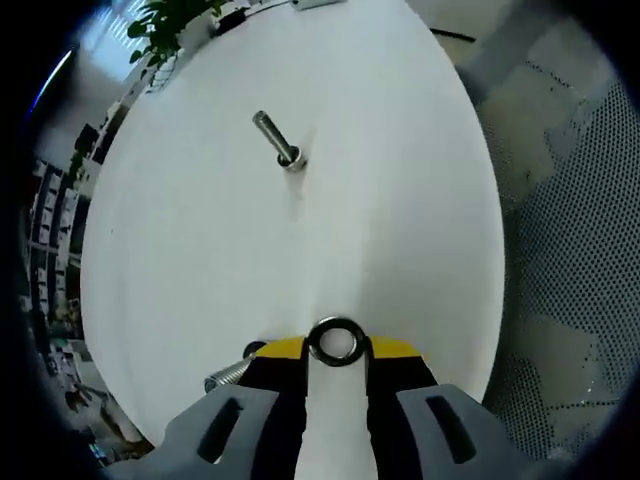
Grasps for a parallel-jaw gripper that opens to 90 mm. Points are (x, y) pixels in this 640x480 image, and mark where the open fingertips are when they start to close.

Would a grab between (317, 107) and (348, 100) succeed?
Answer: No

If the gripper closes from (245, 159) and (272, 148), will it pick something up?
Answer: No

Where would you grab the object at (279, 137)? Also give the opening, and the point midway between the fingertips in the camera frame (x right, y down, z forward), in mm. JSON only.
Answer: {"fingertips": [[248, 154], [312, 128]], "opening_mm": 51, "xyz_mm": [-38, -72, 134]}

